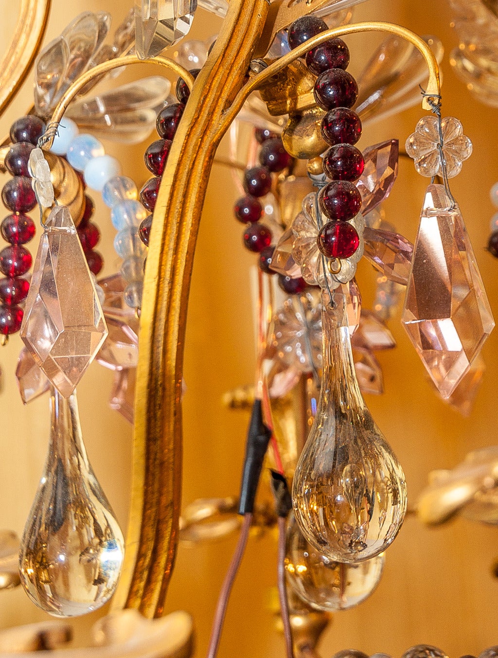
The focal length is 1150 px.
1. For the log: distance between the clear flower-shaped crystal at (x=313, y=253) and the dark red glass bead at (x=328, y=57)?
~62 mm
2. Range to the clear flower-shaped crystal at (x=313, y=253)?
It's about 367 mm away.
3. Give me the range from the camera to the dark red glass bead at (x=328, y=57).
Roughly 340 mm from the viewpoint.
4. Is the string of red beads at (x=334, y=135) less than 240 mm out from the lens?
no
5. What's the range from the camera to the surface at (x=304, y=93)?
Maybe 368 mm.
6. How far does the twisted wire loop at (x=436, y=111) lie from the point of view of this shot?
It's about 330 mm away.
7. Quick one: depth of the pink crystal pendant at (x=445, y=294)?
324 mm or so.
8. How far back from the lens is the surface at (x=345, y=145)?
Depth: 328 mm.
